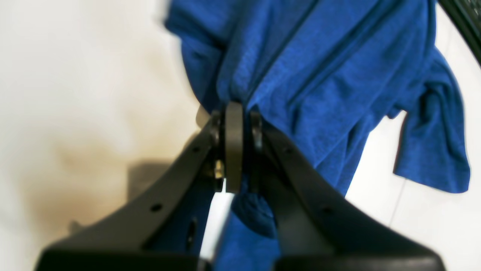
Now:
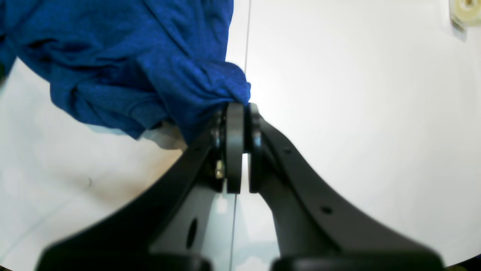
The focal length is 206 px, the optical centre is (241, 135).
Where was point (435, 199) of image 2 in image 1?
out of view
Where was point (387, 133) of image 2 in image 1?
out of view
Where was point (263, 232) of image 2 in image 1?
out of view
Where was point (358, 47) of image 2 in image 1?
[472, 259]
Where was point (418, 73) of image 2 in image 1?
out of view
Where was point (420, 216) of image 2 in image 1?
out of view
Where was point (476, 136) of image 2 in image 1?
out of view
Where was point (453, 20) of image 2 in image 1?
out of view
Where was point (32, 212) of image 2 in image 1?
out of view
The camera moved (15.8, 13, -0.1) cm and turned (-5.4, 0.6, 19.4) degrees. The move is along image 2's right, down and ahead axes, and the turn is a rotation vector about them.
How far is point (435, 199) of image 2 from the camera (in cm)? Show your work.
Match in image 1: out of view, so can't triangulate
Depth ~ 26.3 cm
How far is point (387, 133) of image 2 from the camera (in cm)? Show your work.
Match in image 1: out of view, so can't triangulate
Depth ~ 25.0 cm
